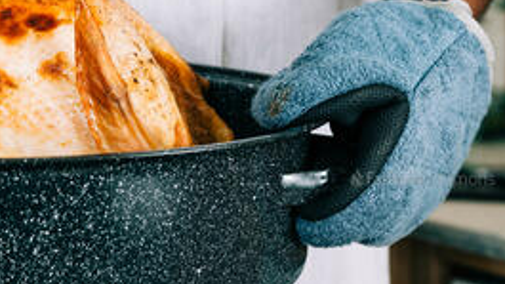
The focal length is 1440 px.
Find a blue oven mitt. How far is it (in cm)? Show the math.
Position in the image: (385, 113)
Edges: (332, 244), (431, 0)
Apparent span = √((431 − 332)² + (244 − 0)²) = 263 px
Actual span ≈ 18.9 cm
Distance = focal length × actual span / apparent span = 1440 × 18.9 / 263 = 103.5 cm
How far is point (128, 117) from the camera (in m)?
1.049
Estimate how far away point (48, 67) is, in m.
1.039
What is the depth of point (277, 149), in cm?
98.6
